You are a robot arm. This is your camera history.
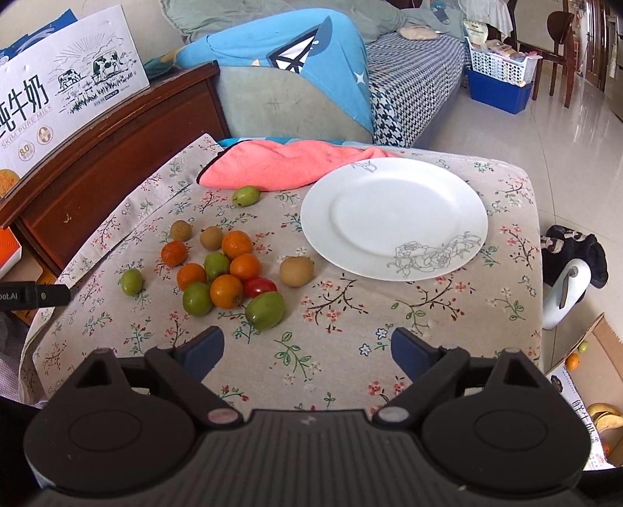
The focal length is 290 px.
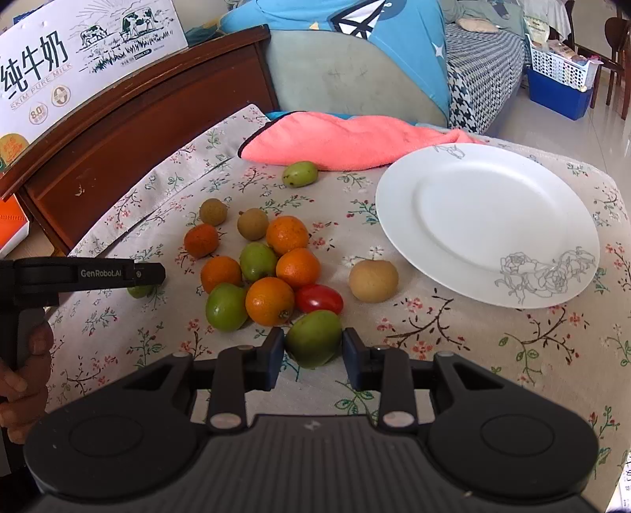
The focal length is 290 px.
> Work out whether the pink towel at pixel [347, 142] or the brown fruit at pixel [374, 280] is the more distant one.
The pink towel
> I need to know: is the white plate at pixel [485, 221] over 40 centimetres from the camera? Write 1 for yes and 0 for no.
0
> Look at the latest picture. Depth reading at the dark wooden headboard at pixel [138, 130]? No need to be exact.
33 centimetres
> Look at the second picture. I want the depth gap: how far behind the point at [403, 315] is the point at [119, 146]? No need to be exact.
14 centimetres
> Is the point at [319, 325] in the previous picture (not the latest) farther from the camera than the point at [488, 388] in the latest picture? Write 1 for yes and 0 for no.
1
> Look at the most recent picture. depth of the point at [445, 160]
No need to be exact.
26 centimetres
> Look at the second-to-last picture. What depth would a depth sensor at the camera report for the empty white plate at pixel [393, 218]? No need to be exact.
30 centimetres
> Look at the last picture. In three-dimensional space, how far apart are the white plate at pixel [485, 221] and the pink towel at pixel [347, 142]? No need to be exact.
17 centimetres
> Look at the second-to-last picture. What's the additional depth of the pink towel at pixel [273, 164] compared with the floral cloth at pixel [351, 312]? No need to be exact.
15 centimetres
